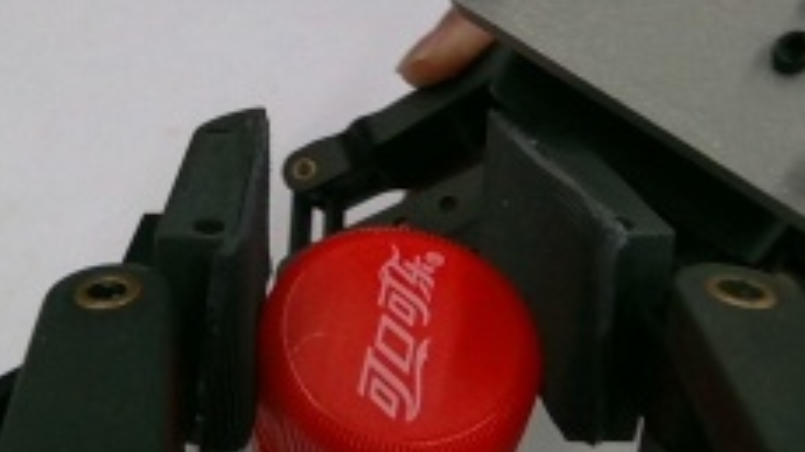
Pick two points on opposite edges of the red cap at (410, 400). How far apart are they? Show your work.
Real span ≈ 3.0 cm
Edges: (259, 357), (524, 433)
Apparent span = √((524 - 259)² + (433 - 357)²) = 276 px
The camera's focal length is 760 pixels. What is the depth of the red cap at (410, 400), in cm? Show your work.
Distance = focal length × real span / apparent span = 760 × 3.0 / 276 = 8.3 cm
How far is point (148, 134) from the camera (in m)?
0.355
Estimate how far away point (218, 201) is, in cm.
8.7
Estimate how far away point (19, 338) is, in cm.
28.0
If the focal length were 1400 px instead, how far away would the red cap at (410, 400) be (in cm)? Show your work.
Distance = focal length × real span / apparent span = 1400 × 3.0 / 276 = 15.2 cm
